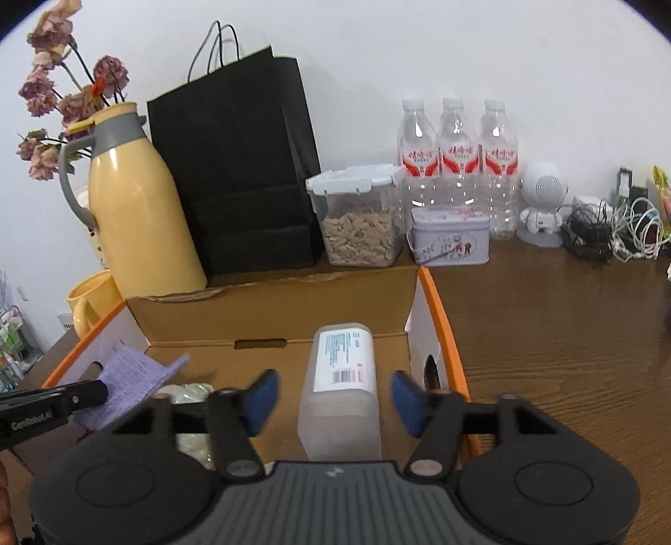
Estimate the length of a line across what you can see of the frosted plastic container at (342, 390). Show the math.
Actual size ≈ 4.0 cm
Edges: (301, 395), (377, 390)
Size in pixels = √((377 - 301)² + (395 - 390)²) = 76 px
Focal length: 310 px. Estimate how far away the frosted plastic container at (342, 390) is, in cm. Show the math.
Depth = focal length × actual size / size in pixels = 310 × 4.0 / 76 = 16.3 cm
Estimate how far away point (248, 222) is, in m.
0.449
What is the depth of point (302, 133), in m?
0.401
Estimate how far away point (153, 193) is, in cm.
34.3
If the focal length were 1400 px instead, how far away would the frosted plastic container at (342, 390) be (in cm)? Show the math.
Depth = focal length × actual size / size in pixels = 1400 × 4.0 / 76 = 73.7 cm
